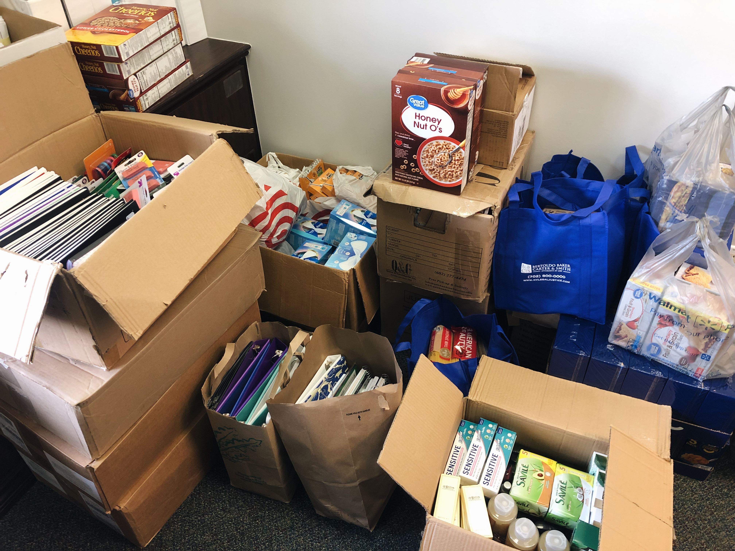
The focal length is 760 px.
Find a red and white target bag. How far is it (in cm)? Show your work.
Pixel: (273, 204)
Edges: (270, 170), (277, 244)
Span in the image = sqrt((277 - 270)^2 + (244 - 170)^2) = 74 px
True span ≈ 21.2 cm
Distance from the camera = focal length * true span / span in the image = 760 * 21.2 / 74 = 217.7 cm
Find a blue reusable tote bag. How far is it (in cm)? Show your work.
Pixel: (558, 253)
Edges: (519, 310), (606, 181)
Span in the image = sqrt((606 - 519)^2 + (310 - 181)^2) = 156 px
True span ≈ 38.7 cm
Distance from the camera = focal length * true span / span in the image = 760 * 38.7 / 156 = 188.5 cm
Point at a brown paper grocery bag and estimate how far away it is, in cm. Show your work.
Pixel: (341, 428)
Edges: (341, 330), (342, 519)
Span in the image = sqrt((342 - 341)^2 + (519 - 330)^2) = 189 px
True span ≈ 42.2 cm
Distance from the camera = focal length * true span / span in the image = 760 * 42.2 / 189 = 169.7 cm
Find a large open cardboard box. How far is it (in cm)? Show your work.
Pixel: (318, 283)
Edges: (258, 162), (353, 329)
Span in the image = sqrt((353 - 258)^2 + (329 - 162)^2) = 192 px
True span ≈ 53.6 cm
Distance from the camera = focal length * true span / span in the image = 760 * 53.6 / 192 = 212.2 cm
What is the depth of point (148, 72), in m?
2.009
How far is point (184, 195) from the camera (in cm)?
152.5
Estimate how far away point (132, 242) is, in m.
1.422
